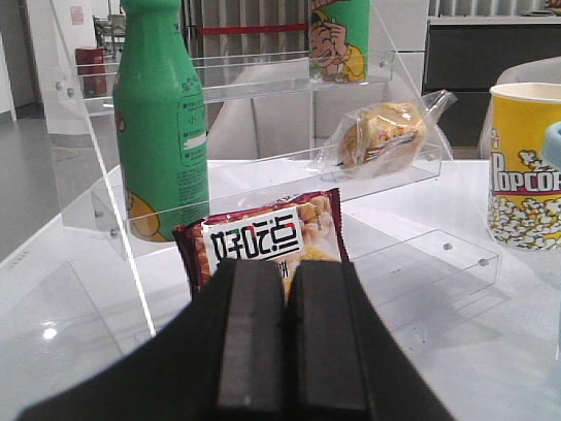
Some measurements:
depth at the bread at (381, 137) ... 46.6 centimetres
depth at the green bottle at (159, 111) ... 35.3 centimetres
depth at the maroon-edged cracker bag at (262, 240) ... 37.5 centimetres
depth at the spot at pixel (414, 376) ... 7.9 centimetres
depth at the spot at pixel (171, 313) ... 48.4 centimetres
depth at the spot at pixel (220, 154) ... 101.6 centimetres
